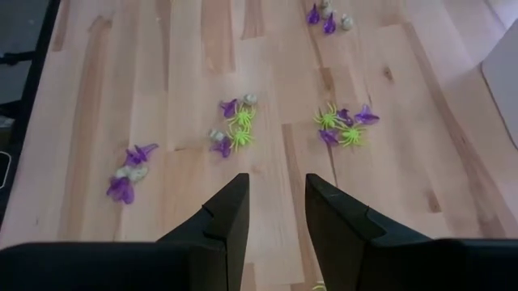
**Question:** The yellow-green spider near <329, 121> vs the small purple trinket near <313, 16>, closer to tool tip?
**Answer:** It's the yellow-green spider.

